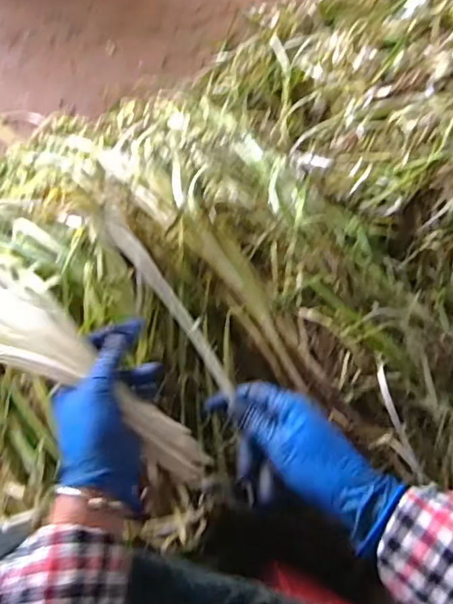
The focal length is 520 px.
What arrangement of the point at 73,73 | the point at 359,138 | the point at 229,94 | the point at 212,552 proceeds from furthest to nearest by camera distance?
the point at 73,73, the point at 229,94, the point at 359,138, the point at 212,552

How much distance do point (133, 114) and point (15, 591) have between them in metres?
0.694

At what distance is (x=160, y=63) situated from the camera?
3.953 feet

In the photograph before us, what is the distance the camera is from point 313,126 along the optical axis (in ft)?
3.313

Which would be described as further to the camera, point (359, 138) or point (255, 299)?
point (359, 138)

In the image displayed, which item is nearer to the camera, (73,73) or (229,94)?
(229,94)

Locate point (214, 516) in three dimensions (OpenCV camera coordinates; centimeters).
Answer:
(-1.1, 22.5, 59.4)

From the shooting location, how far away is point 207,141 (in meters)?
0.735

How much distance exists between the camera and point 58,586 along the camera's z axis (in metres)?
0.351

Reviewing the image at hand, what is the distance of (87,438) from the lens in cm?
39.3

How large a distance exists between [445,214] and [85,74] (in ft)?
2.948

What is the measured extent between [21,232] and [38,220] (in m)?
0.026

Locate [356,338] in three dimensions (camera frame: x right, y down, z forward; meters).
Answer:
(0.157, 0.039, 0.633)

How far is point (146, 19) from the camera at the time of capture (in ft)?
4.134

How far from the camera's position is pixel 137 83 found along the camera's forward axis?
117.0 centimetres

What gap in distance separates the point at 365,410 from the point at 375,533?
0.283 metres

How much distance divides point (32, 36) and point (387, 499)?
4.507ft

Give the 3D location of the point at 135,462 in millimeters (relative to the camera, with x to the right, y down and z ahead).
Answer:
(-69, 120, 423)

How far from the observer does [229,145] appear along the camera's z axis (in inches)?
28.93

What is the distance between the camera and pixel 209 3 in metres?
1.269

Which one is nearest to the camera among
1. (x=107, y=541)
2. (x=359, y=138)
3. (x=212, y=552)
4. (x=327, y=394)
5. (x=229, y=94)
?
(x=107, y=541)

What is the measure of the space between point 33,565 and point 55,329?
165mm
